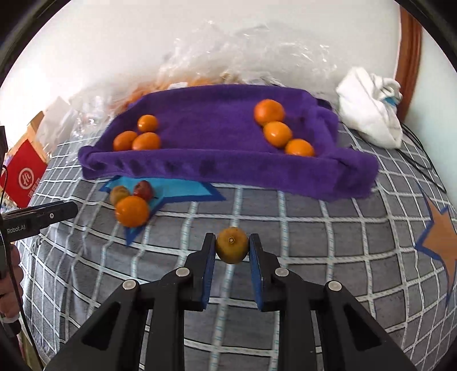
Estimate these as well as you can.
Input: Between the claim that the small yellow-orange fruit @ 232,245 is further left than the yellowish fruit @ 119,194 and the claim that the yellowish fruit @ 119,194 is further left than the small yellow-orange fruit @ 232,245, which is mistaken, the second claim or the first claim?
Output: the first claim
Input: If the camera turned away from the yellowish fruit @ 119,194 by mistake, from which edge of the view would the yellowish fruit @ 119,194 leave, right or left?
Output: left
